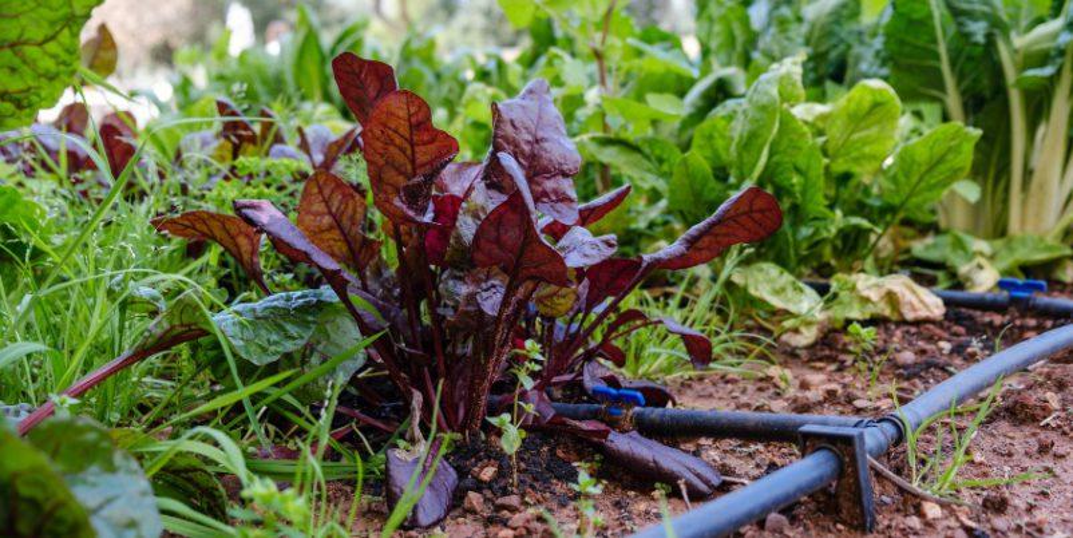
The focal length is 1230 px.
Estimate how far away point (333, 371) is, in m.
0.771
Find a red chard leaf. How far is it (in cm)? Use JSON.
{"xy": [539, 149], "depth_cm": 79.1}
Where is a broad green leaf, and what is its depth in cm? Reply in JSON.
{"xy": [274, 323], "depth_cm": 75.5}
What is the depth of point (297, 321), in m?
0.764
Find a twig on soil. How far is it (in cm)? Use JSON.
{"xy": [907, 485], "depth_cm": 75.2}
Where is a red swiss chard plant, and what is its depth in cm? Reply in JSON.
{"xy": [480, 268], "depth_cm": 77.4}
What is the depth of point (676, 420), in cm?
84.8
